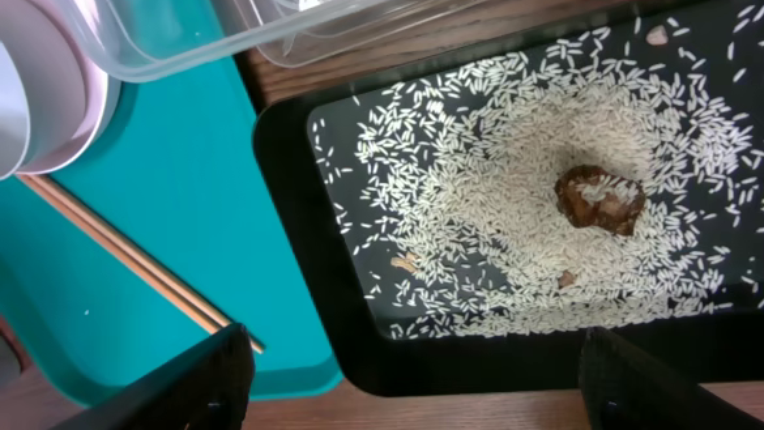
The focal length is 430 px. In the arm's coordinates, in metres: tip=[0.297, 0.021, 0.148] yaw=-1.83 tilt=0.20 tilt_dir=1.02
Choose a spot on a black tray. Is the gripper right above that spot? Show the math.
Black tray: at (729, 347)
Spot straight below the gripper: (468, 158)
Error right in the image ~ 0.147 m
Error up in the image ~ -0.093 m
Image right, in the arm's axes = (cos(yaw), sin(yaw)) = (cos(-1.83), sin(-1.83)) = (-0.256, -0.967)
Image up, in the arm's axes = (-sin(yaw), cos(yaw)) = (0.967, -0.256)
Move = error right * image right + error up * image up = 0.147 * (-0.256, -0.967) + (-0.093) * (0.967, -0.256) = (-0.128, -0.118) m
Target = tip + move = (0.297, 0.021) + (-0.128, -0.118) = (0.169, -0.097) m
Length of the move = sqrt((-0.128)**2 + (-0.118)**2) = 0.174 m
Lined up (within 0.02 m)? 0.174 >= 0.02, so no
